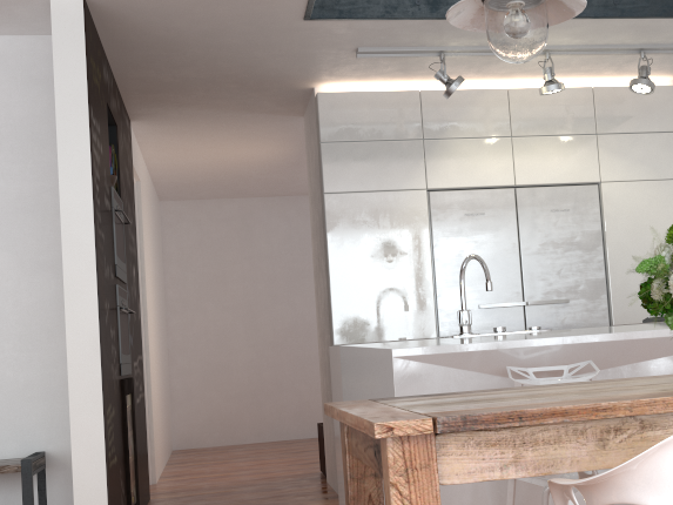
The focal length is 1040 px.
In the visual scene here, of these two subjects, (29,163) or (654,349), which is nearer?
(654,349)

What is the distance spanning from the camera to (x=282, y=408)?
35.1 ft

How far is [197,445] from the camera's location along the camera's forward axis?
1058 cm

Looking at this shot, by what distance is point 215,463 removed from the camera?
29.2 feet

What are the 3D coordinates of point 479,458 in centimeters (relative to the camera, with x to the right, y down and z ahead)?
(30, 43, 217)

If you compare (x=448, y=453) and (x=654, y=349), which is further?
(x=654, y=349)

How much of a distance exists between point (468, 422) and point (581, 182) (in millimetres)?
4620

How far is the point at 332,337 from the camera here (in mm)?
6221

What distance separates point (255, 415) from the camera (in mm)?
10670

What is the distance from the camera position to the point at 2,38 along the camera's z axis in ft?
17.1

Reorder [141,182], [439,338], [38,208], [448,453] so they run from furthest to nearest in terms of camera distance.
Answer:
[141,182] → [38,208] → [439,338] → [448,453]

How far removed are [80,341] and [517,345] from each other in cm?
187

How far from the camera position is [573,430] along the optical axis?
2.20 m

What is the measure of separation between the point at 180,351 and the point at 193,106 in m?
4.34

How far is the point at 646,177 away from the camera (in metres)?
6.54

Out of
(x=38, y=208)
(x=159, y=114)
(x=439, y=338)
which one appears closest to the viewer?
(x=439, y=338)

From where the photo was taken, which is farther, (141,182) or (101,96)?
(141,182)

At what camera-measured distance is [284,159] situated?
8.84 m

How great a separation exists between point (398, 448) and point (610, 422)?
47 cm

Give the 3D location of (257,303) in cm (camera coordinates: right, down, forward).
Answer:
(-80, 52, 1079)

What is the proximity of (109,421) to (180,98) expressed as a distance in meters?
2.53

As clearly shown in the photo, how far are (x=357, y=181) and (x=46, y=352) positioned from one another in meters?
2.15

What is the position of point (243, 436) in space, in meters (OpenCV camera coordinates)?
(-0.93, 1.86, 10.63)
